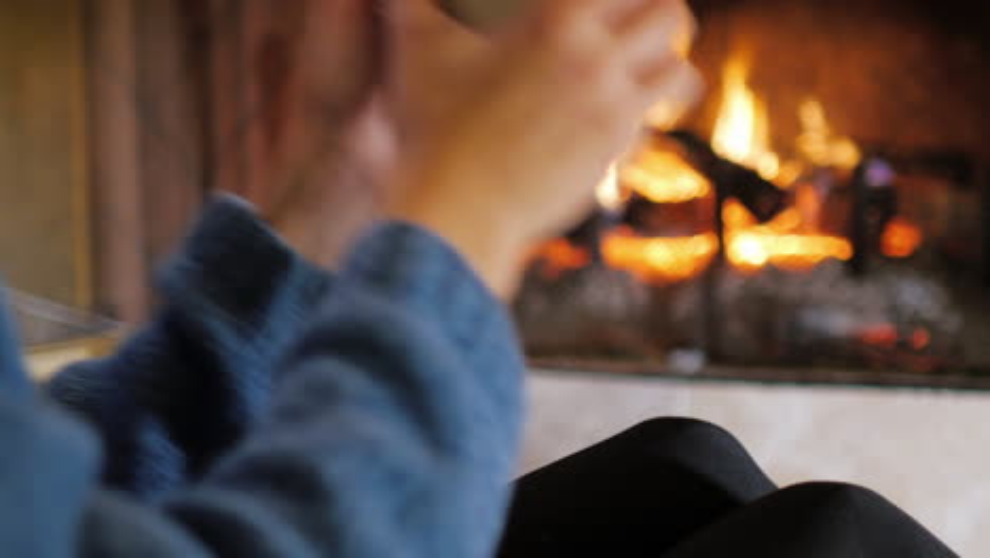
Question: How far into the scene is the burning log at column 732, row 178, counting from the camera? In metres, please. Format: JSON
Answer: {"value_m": 2.52}

